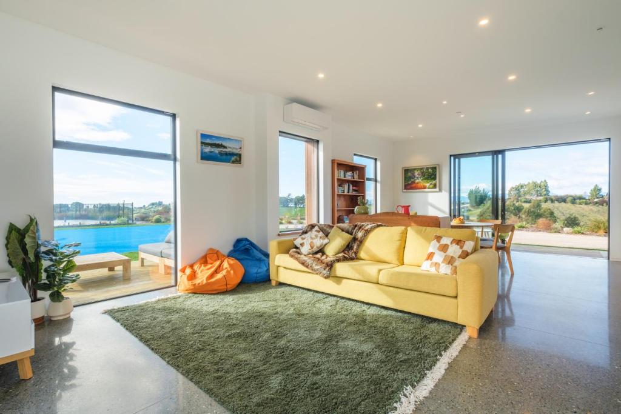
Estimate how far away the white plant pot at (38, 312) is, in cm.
293.2
